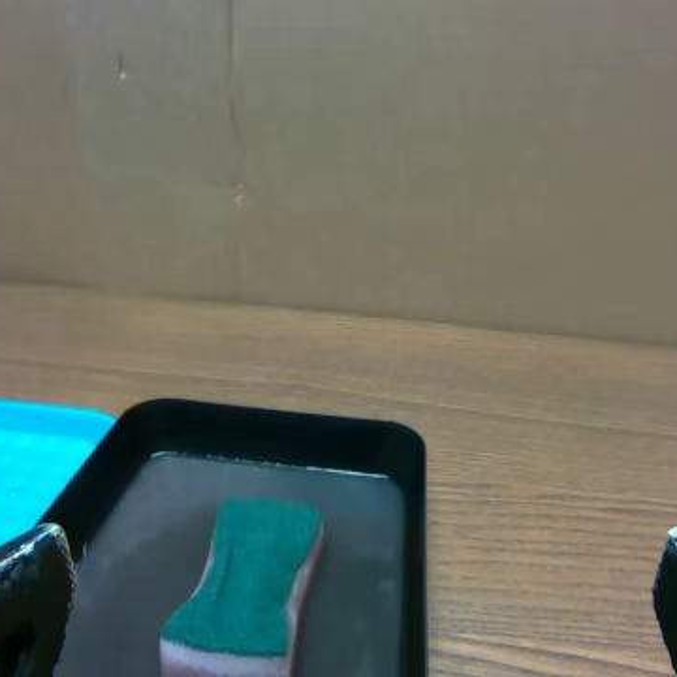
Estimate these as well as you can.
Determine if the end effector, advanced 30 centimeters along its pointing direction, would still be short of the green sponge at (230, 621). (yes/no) No
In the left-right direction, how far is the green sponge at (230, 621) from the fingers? It's 57 millimeters to the left.
